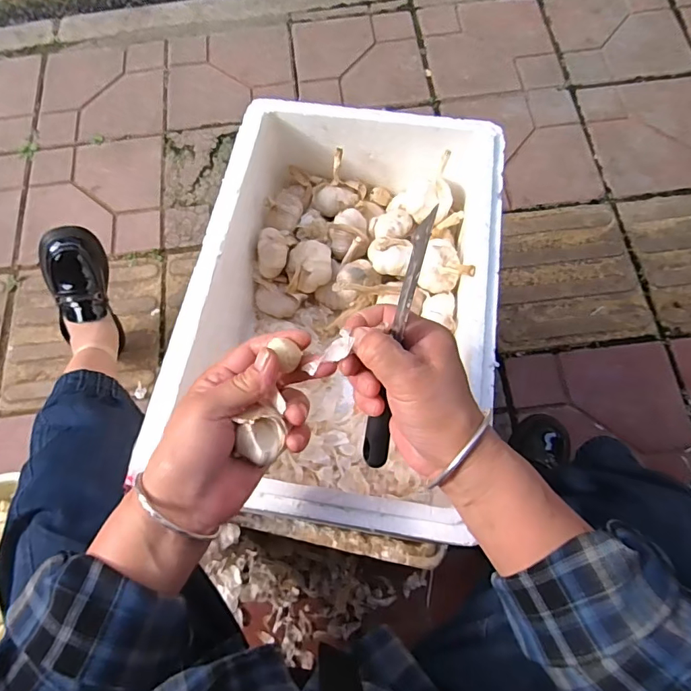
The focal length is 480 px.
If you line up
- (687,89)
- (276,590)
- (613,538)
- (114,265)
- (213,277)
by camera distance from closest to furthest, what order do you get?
(613,538) < (213,277) < (276,590) < (114,265) < (687,89)

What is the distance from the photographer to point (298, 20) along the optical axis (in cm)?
118.3

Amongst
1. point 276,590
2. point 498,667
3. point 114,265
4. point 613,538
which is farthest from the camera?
point 114,265

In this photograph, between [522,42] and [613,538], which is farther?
[522,42]

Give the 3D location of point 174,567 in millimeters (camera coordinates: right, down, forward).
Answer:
(-99, 128, 274)

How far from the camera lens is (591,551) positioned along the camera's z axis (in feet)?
0.854

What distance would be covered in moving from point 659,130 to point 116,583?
126.5cm

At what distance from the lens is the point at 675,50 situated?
1.114 metres

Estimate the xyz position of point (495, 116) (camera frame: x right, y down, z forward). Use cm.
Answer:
(33.3, -50.9, 105.8)

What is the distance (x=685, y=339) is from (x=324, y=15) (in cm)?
109.9

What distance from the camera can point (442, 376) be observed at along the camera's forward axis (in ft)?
0.907

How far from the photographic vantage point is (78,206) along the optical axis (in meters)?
1.000

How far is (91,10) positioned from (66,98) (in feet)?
1.221

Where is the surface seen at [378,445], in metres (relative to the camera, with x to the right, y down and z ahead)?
(0.023, 0.071, 0.339)

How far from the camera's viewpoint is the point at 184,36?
3.827ft

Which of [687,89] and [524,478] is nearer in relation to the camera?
[524,478]

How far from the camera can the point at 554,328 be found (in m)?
0.877

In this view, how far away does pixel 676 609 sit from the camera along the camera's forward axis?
261mm

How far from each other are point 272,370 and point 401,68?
3.496 feet

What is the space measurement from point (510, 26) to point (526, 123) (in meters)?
0.291

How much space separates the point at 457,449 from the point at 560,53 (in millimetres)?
1207

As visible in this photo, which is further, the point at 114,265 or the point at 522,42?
the point at 522,42

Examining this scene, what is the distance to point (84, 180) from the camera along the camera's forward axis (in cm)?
103.0
